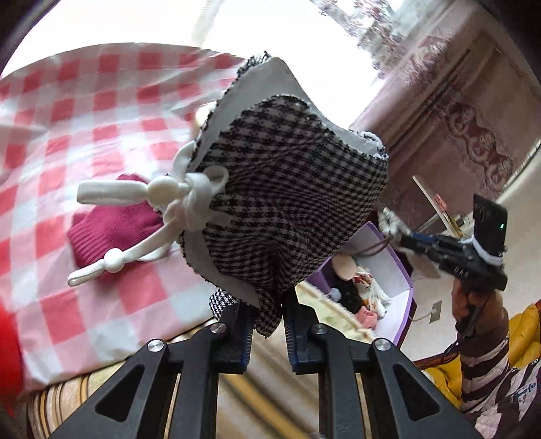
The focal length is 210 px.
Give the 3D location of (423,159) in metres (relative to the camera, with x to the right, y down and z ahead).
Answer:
(1.359, -0.640, 1.345)

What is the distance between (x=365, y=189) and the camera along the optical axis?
6.9 centimetres

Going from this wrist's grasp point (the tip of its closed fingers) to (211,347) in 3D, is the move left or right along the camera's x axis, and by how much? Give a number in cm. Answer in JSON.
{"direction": "left", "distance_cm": 2.0}

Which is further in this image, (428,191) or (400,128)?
(400,128)

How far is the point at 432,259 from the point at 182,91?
0.64 m

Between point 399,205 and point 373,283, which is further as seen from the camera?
point 399,205

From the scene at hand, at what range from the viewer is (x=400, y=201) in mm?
1703

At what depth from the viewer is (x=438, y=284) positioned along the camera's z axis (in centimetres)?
122.2

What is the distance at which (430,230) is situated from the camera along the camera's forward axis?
1.55m

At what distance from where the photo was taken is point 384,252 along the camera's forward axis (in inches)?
21.19

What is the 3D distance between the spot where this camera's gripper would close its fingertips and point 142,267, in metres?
0.16

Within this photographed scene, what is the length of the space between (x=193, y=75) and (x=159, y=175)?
1.268ft

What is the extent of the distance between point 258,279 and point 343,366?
5.1cm

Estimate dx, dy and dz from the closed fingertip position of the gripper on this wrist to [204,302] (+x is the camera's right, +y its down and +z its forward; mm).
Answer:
(-67, 41, 81)

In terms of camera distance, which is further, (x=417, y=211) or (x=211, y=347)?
(x=417, y=211)

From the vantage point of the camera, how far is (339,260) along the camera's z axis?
1.603 feet

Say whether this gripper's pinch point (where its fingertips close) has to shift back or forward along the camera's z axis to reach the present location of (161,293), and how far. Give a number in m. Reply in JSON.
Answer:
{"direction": "forward", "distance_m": 0.069}

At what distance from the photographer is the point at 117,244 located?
196 millimetres

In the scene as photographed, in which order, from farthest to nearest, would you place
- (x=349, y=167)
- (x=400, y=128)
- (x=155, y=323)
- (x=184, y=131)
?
(x=400, y=128) > (x=184, y=131) > (x=155, y=323) > (x=349, y=167)

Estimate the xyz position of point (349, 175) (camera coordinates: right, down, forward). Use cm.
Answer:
(2.9, -2.0, 6.6)

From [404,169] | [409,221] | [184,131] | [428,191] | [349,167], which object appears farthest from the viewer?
[409,221]

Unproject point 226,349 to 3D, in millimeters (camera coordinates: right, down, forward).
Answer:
(-15, 44, 69)

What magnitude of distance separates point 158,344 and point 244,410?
105 mm

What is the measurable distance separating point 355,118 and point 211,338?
136.2cm

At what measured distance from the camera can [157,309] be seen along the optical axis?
184 millimetres

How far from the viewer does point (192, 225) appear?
0.06 metres
